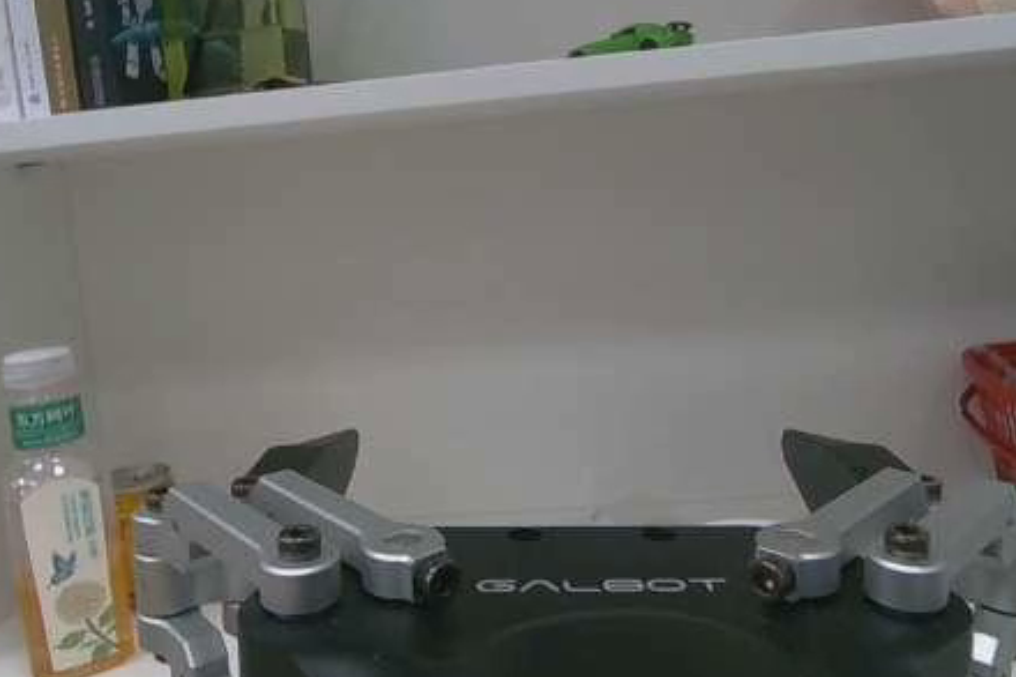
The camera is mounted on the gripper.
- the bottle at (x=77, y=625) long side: 204 millimetres
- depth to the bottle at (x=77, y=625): 557 millimetres
